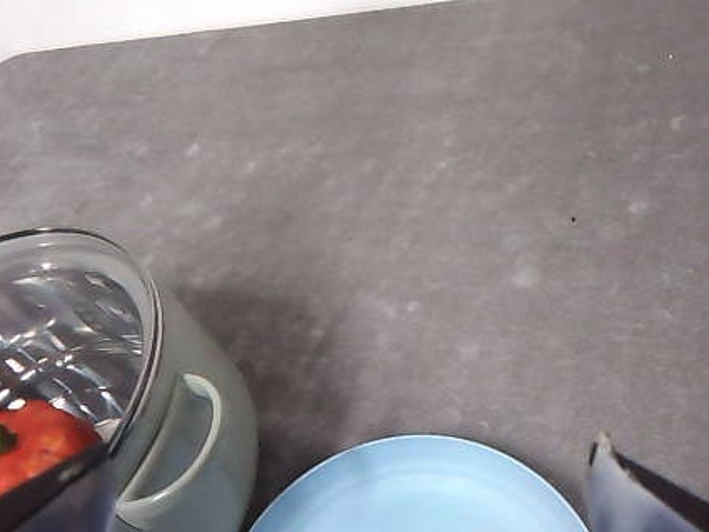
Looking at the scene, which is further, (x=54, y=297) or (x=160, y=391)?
(x=54, y=297)

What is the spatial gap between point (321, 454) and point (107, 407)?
5.76 inches

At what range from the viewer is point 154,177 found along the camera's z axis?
703 mm

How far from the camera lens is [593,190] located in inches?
20.42

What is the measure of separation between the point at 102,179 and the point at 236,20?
24.6 centimetres

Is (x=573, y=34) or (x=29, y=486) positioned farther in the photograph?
(x=573, y=34)

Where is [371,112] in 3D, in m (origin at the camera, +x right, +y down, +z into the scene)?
(0.014, -0.132, 0.661)

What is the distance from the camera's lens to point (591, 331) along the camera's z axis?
44.6cm

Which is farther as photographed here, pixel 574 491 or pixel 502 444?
pixel 502 444

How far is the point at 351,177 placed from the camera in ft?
2.009

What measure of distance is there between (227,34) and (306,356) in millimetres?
473

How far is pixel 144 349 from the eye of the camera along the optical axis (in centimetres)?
36.2

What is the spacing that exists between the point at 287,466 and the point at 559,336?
182 millimetres

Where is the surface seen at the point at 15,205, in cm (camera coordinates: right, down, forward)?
(-33.3, -5.9, 74.7)

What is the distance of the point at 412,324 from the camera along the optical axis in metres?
0.492

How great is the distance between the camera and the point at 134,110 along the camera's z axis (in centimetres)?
79.6

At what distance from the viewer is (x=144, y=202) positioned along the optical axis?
26.81 inches
